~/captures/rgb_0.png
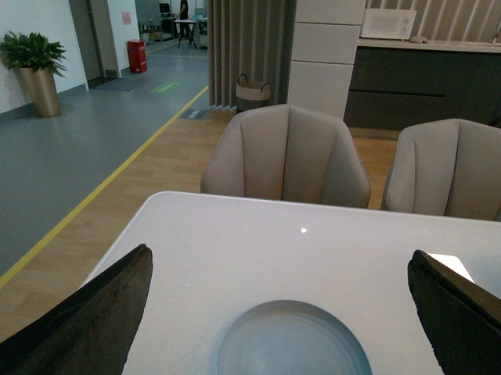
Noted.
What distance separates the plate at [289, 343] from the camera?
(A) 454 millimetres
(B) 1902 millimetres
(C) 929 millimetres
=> (A) 454 millimetres
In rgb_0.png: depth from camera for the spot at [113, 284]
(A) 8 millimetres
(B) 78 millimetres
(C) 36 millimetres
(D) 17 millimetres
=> (B) 78 millimetres
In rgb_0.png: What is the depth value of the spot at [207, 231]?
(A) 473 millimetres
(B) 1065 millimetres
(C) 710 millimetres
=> (C) 710 millimetres
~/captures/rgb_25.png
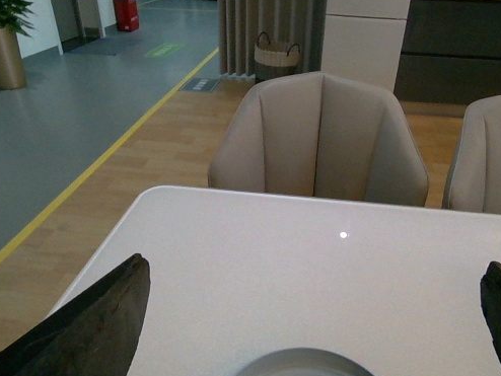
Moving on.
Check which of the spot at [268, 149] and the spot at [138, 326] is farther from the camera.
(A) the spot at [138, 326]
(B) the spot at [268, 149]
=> (B) the spot at [268, 149]
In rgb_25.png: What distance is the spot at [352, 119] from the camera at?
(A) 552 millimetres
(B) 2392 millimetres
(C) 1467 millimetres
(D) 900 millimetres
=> (D) 900 millimetres
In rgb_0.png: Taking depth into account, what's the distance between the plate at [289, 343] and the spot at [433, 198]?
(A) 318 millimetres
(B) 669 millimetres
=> (B) 669 millimetres
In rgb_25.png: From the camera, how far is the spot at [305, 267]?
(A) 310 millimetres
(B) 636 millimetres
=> (B) 636 millimetres
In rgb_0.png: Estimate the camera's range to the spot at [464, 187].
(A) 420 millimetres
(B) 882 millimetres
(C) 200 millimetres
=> (B) 882 millimetres
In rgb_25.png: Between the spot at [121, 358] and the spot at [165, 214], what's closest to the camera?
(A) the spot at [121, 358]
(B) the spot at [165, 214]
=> (A) the spot at [121, 358]
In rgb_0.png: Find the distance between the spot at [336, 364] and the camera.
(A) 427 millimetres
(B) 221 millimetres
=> (A) 427 millimetres
